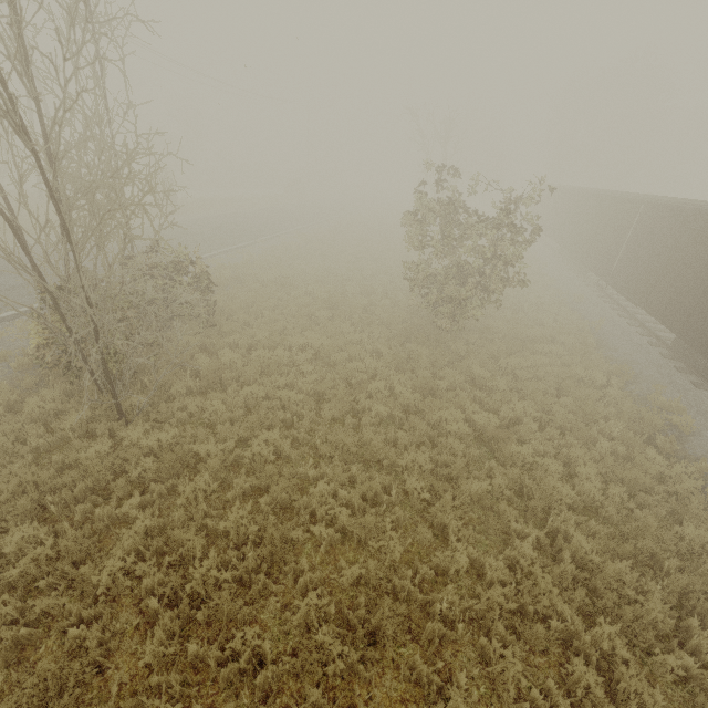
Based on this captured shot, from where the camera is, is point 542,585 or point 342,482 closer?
point 542,585

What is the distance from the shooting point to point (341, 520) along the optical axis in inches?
239

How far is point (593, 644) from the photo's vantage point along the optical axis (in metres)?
4.87

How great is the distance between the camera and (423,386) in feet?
31.9

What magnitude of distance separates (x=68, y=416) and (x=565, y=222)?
2990 centimetres

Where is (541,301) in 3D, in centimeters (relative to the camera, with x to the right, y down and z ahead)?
(920, -258, 1738)

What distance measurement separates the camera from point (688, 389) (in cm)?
1074

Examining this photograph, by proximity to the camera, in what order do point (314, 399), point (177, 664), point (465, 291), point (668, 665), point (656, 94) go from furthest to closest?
point (656, 94)
point (465, 291)
point (314, 399)
point (668, 665)
point (177, 664)

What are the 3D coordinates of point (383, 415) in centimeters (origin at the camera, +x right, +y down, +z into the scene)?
(72, 151, 871)

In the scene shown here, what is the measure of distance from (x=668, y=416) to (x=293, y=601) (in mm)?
10013

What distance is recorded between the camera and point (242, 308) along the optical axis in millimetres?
12969

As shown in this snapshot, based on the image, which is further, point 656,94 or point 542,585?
point 656,94

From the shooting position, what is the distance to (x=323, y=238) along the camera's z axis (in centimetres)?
2503

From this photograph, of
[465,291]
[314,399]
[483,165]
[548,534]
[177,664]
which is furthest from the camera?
[483,165]

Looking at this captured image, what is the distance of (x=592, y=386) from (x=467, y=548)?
321 inches

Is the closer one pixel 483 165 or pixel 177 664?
pixel 177 664

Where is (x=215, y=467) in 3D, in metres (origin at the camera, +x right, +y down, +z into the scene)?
(-2.50, 2.05, 6.39)

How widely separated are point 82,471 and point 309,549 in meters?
4.13

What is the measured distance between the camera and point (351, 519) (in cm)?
601

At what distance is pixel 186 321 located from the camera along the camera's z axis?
11727mm
